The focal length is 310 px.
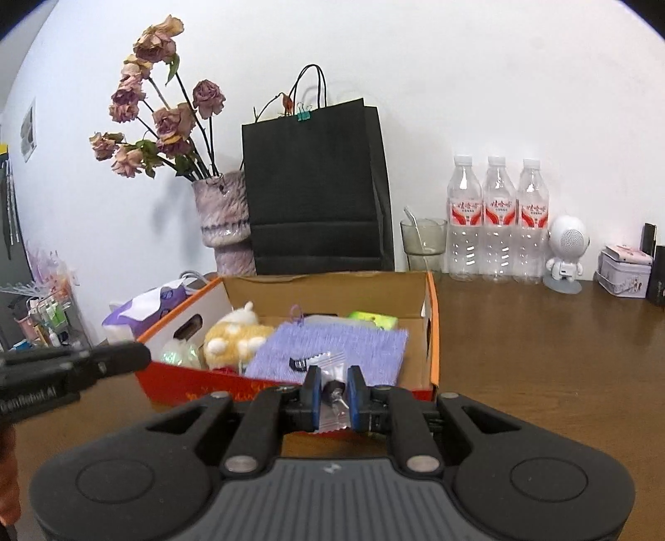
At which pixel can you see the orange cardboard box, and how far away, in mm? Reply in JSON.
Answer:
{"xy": [432, 325], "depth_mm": 285}

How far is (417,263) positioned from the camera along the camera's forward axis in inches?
21.34

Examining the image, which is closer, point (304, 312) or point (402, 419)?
point (402, 419)

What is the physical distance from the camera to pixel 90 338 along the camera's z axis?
149.0 cm

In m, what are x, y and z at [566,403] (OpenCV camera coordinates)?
(0.238, 0.106, 0.238)

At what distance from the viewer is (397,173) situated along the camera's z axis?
1.801 ft

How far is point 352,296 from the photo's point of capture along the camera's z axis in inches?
17.37

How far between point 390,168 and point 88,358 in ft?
1.85

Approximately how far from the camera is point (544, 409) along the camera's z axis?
0.790 ft

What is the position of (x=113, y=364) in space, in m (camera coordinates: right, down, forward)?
(-0.129, 0.038, 0.145)

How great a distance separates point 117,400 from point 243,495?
404 millimetres

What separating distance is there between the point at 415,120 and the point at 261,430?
581 mm

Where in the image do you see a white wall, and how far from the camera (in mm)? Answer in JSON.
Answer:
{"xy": [478, 83], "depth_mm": 412}

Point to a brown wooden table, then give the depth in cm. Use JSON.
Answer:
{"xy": [540, 354], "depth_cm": 31.7}

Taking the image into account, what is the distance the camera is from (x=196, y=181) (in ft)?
1.83

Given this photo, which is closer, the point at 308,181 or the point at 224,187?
the point at 308,181

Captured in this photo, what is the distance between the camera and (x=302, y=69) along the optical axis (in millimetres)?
475

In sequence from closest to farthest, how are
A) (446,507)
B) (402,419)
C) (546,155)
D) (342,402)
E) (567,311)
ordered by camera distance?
(446,507) < (402,419) < (342,402) < (567,311) < (546,155)

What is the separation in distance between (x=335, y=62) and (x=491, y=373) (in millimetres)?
602

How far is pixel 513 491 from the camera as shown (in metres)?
0.04

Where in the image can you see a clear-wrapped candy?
(333, 375)
